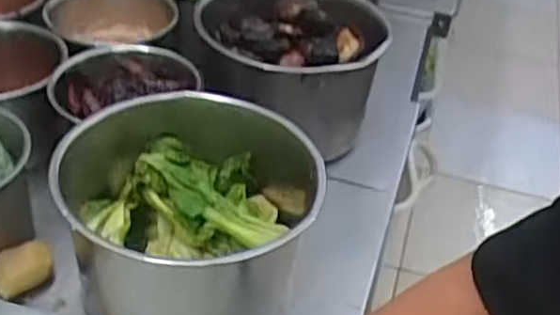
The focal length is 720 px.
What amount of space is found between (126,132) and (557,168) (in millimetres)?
2304

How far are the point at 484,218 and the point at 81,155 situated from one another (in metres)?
1.59

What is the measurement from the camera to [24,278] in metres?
0.51

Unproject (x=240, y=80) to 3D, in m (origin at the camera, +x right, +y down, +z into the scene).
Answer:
(-0.034, -0.066, 0.617)

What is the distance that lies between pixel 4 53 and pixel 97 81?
0.288ft

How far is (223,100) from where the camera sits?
0.54 metres

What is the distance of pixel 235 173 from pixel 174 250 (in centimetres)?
7.5

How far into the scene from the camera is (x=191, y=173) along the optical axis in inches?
20.70

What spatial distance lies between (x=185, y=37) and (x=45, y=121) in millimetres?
191

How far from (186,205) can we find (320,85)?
0.17m

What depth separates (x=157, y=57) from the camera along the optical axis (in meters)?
0.63

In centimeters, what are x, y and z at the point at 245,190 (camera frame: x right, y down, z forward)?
(-2.6, 2.5, 54.7)

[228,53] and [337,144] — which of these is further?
[337,144]

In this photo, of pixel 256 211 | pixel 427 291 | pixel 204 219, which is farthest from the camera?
pixel 256 211

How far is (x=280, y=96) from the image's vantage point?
0.62 meters

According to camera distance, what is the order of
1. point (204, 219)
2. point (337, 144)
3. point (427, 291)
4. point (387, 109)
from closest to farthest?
point (427, 291)
point (204, 219)
point (337, 144)
point (387, 109)

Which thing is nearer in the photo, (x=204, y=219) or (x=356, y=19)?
(x=204, y=219)

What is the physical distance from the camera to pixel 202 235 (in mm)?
504

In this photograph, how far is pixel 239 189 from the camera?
547 mm

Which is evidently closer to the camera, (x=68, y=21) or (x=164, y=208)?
(x=164, y=208)

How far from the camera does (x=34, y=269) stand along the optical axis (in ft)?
1.68

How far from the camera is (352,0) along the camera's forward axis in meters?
0.70

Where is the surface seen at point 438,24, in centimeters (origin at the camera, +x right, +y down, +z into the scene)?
(21.1, -17.7, 95.7)
